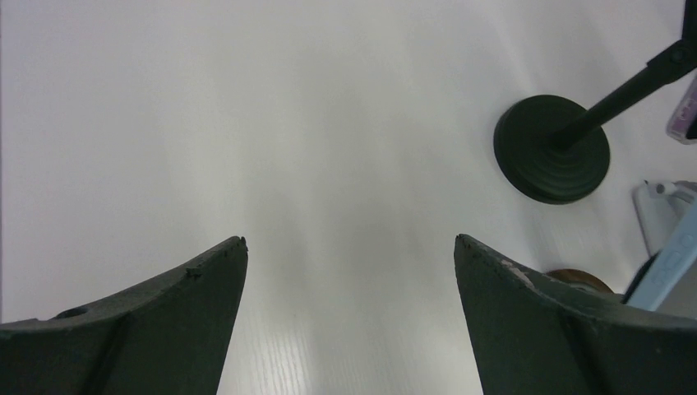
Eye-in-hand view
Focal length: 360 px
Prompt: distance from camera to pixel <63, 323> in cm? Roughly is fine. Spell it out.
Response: Six centimetres.

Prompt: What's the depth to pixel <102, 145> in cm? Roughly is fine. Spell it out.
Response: Thirty-one centimetres.

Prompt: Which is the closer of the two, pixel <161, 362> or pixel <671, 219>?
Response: Pixel <161, 362>.

